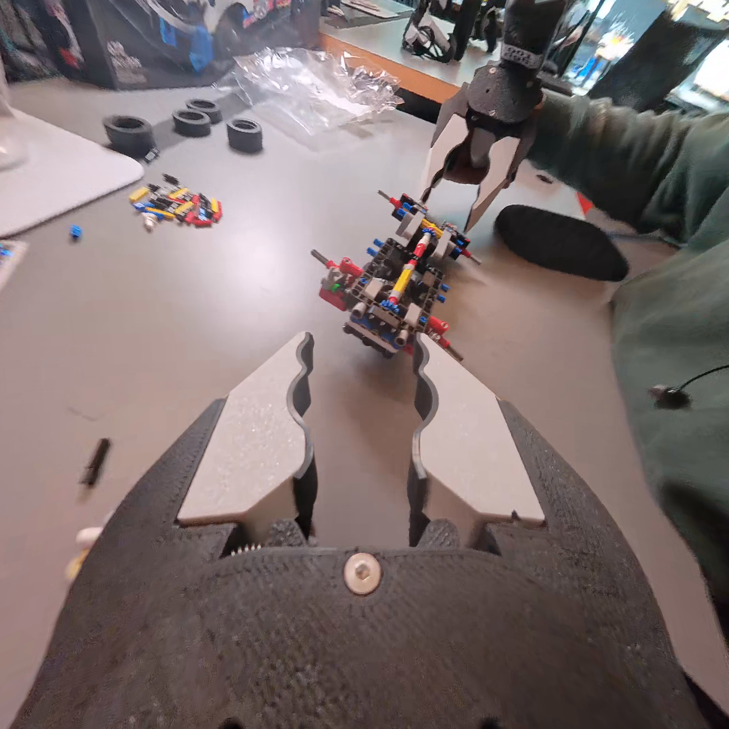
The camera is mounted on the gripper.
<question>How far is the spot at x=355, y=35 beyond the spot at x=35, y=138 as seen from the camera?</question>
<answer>About 34.9cm.</answer>
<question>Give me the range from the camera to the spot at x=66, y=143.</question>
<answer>About 30.7cm.</answer>
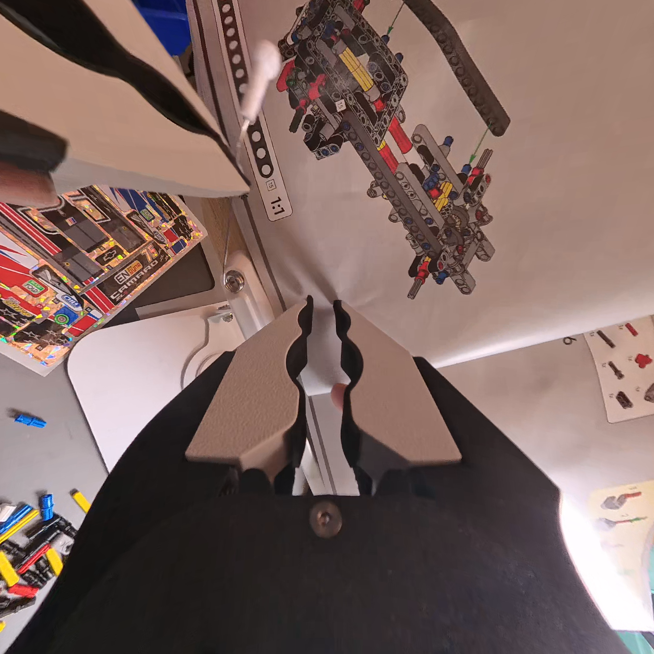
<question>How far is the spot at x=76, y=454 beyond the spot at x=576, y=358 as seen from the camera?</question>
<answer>About 6.6cm.</answer>
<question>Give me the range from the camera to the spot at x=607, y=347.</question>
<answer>About 13.8cm.</answer>
